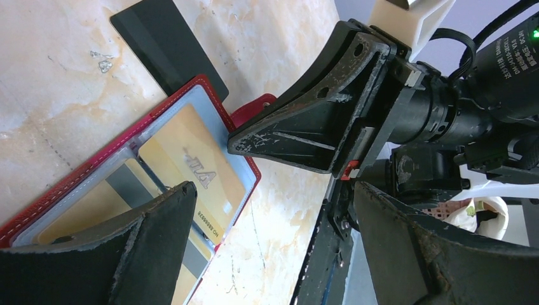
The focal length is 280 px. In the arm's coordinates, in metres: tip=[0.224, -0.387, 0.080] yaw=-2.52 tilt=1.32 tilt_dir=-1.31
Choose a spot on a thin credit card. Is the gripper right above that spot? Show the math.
Thin credit card: pixel (182, 155)
Going straight down, the gripper lands at: (192, 195)
Error right in the image: about -0.018 m
Error up in the image: about 0.024 m
Image right, in the arm's axes = (cos(yaw), sin(yaw)) = (cos(-2.52), sin(-2.52)) = (-0.813, -0.582)
Image up, in the arm's axes = (-sin(yaw), cos(yaw)) = (0.582, -0.813)
Move = error right * image right + error up * image up = -0.018 * (-0.813, -0.582) + 0.024 * (0.582, -0.813) = (0.029, -0.009) m
Target = tip + move = (0.224, -0.387) + (0.029, -0.009) = (0.253, -0.396) m
Length of the move = sqrt(0.029^2 + (-0.009)^2) = 0.030 m
Lined up (within 0.02 m)? 0.030 >= 0.02, so no
